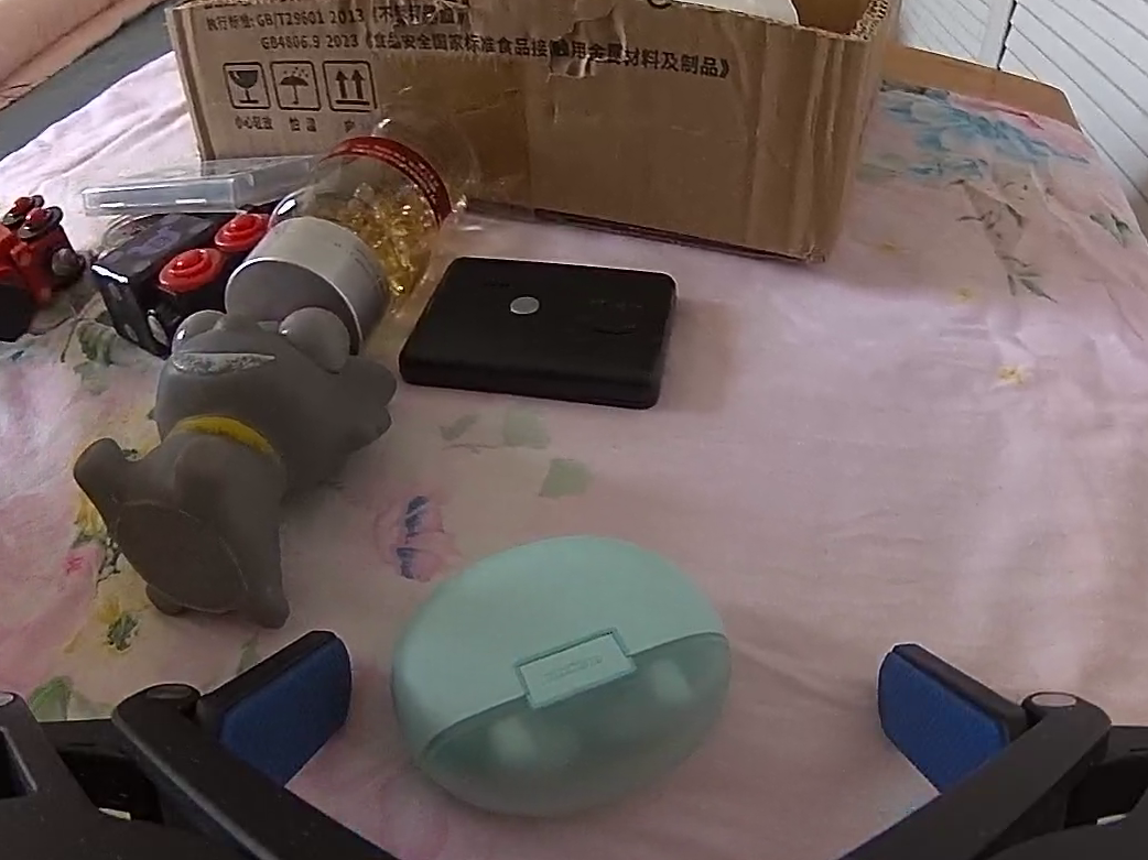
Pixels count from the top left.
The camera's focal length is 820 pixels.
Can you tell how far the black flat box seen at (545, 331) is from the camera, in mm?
I'd estimate 212 millimetres.

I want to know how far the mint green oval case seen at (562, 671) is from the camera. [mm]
I'd say 128 millimetres.

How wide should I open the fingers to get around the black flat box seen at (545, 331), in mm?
Around 66 millimetres, I'd say.

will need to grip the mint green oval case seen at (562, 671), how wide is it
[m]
0.057 metres or so.

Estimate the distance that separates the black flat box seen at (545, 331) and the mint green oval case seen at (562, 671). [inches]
About 4.2 inches apart.

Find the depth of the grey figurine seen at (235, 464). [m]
I'd estimate 0.144 metres.

